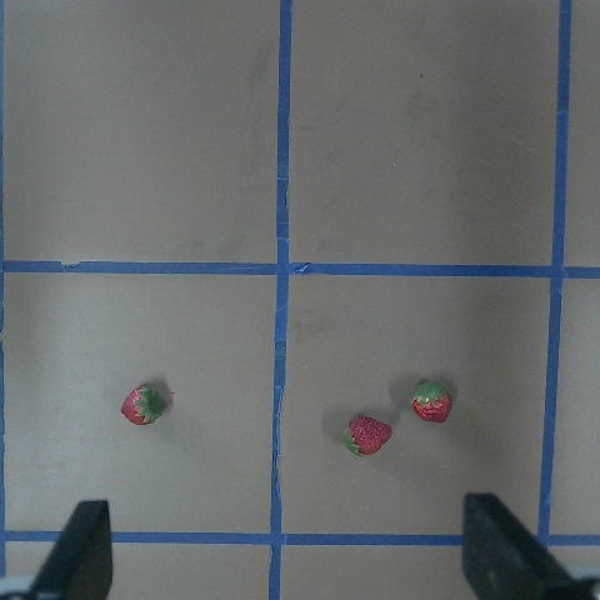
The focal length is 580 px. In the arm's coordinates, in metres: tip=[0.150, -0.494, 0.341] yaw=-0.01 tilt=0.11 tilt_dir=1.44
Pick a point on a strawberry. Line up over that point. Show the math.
Strawberry: at (366, 434)
Going straight down, the gripper lands at: (253, 370)
Offset right in the image ~ 0.092 m
Offset up in the image ~ -0.052 m
Image right, in the arm's axes = (cos(yaw), sin(yaw)) = (cos(-0.01), sin(-0.01)) = (1.000, -0.010)
Image up, in the arm's axes = (-sin(yaw), cos(yaw)) = (0.010, 1.000)
Move = offset right * image right + offset up * image up = 0.092 * (1.000, -0.010) + (-0.052) * (0.010, 1.000) = (0.091, -0.053) m
Target = tip + move = (0.150, -0.494) + (0.091, -0.053) = (0.241, -0.547) m
Distance to move = sqrt(0.091**2 + (-0.053)**2) = 0.105 m
Already lined up (within 0.02 m)? 0.105 >= 0.02, so no
